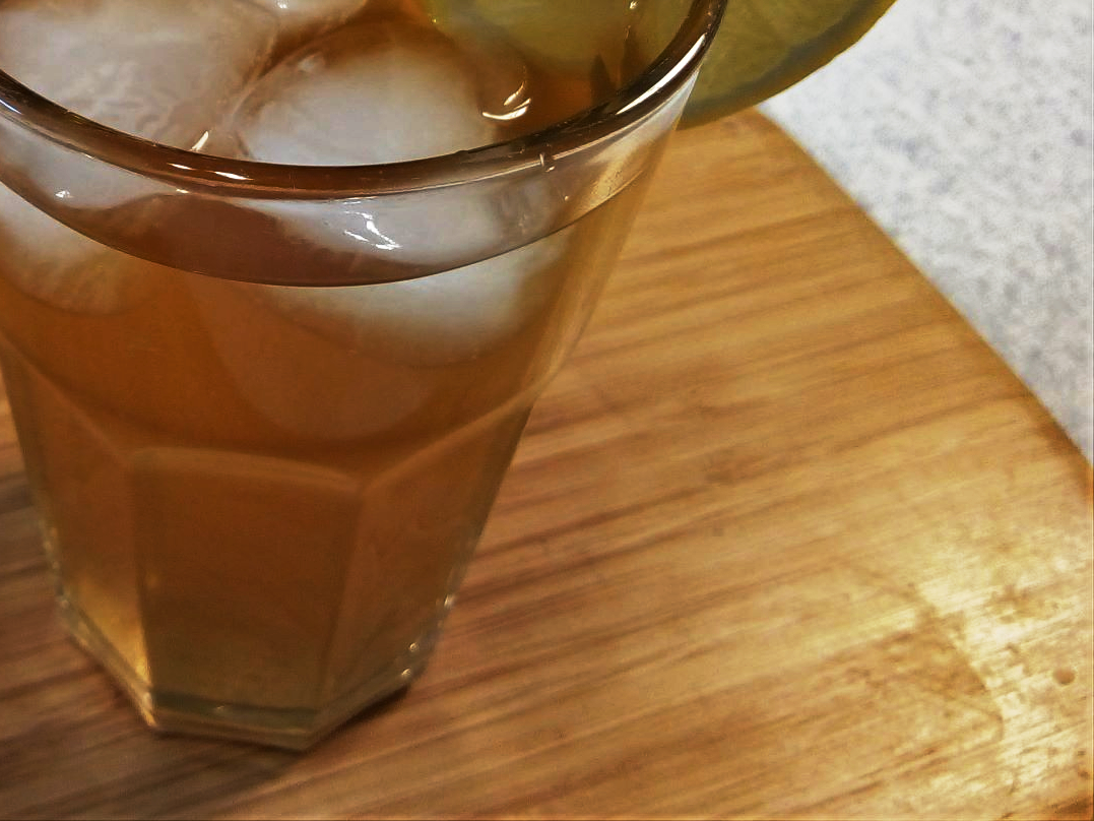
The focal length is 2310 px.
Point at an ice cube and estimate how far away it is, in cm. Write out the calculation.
Pixel: (411, 228)
Opposite edges: (322, 39), (464, 357)
Size in pixels = √((464 - 322)² + (357 - 39)²) = 348 px
Real size ≈ 3.9 cm
Distance from the camera = focal length · real size / size in pixels = 2310 · 3.9 / 348 = 25.9 cm
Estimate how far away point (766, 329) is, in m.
0.36
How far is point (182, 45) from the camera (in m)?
0.28
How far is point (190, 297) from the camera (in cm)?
25.3
